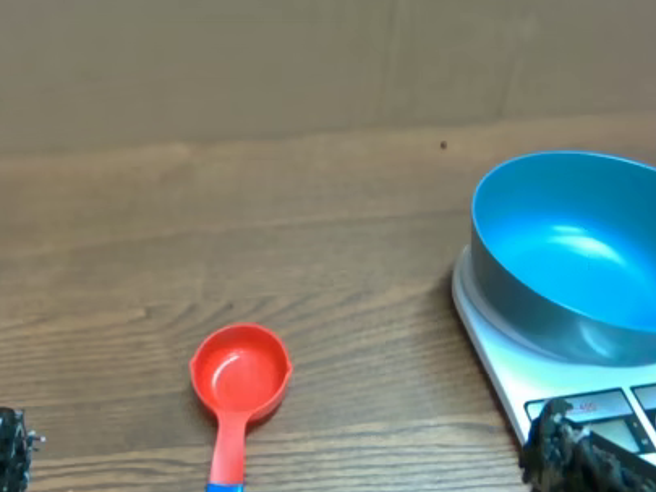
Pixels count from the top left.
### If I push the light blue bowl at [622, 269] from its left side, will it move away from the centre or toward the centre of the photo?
away from the centre

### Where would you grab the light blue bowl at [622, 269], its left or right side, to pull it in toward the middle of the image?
left

